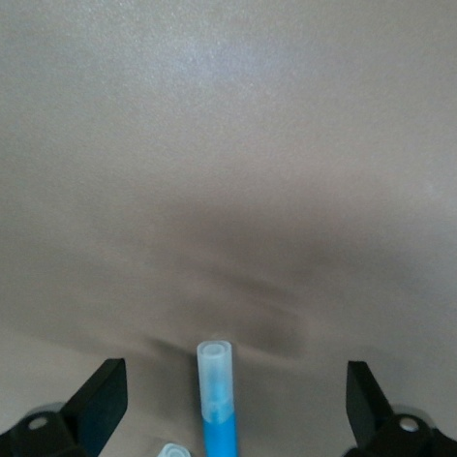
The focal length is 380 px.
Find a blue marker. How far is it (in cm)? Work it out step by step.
Location: (215, 365)
Edges: (201, 404), (234, 402)
Apparent size = √((234 − 201)² + (404 − 402)²) = 33 px
Physical size ≈ 1.5 cm
Depth = focal length × physical size / apparent size = 380 × 1.5 / 33 = 17.3 cm
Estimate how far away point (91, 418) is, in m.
0.119
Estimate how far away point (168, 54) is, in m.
0.145
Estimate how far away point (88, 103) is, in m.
0.149
